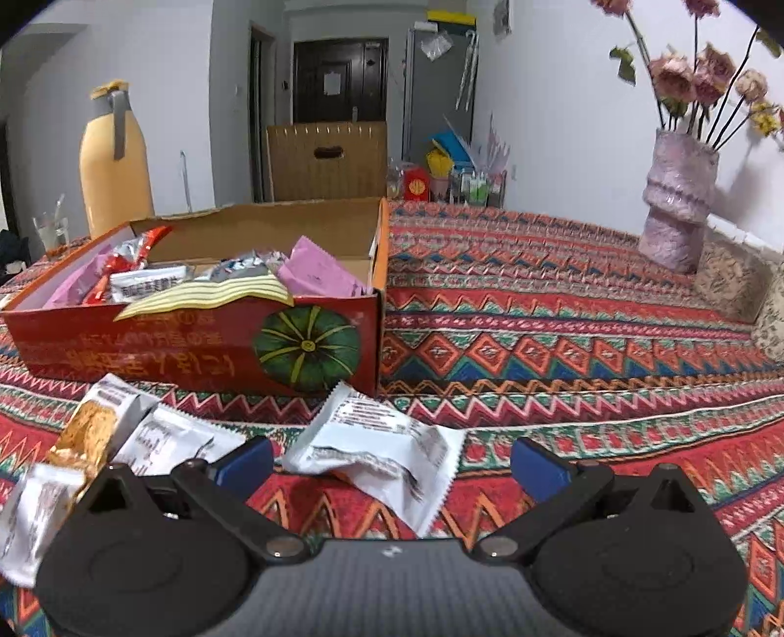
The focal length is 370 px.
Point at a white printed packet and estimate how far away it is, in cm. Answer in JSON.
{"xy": [396, 458], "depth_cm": 15.2}
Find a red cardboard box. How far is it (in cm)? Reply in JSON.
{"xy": [251, 346], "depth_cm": 18.4}
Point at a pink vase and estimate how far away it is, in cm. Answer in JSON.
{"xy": [681, 178], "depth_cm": 38.3}
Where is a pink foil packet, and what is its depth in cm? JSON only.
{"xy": [311, 270], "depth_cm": 25.9}
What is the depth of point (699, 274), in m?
0.39
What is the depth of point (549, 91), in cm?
110.2
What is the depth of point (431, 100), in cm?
234.6
